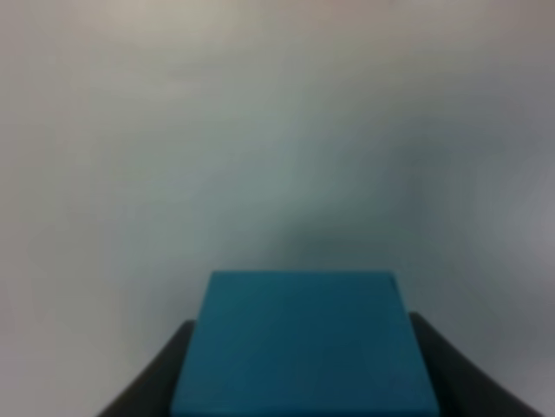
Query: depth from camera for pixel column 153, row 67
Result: 18.5 cm
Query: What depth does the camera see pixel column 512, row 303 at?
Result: 21.3 cm
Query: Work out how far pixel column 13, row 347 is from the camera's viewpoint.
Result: 21.2 cm
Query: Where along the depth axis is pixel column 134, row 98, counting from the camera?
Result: 18.8 cm
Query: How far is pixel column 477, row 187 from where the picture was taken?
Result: 19.9 cm
